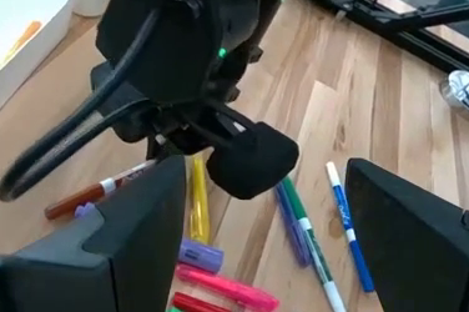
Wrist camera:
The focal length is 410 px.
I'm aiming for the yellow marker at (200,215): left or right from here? Left, as far as I can tell.
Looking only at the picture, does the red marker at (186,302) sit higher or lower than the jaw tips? In the picture, the red marker at (186,302) appears lower than the jaw tips.
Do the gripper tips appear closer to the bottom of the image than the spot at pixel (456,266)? No.
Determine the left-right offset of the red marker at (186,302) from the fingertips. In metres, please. Close to 0.049 m to the left.
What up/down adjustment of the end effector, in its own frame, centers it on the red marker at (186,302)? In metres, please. The gripper should go 0.184 m down.
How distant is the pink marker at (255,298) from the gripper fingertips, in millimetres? I estimate 250 mm.
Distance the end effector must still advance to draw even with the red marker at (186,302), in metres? 0.137 m forward.
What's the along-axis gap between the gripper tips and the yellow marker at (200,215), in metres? 0.203 m or so.
